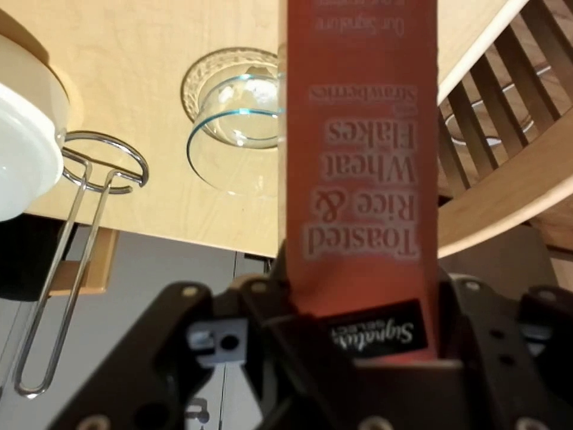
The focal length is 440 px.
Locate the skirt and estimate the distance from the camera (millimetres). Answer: I can't spot any skirt.
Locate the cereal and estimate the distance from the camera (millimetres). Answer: (363,144), 129 millimetres
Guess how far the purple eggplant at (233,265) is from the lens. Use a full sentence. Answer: I can't tell, because I don't see any purple eggplant.
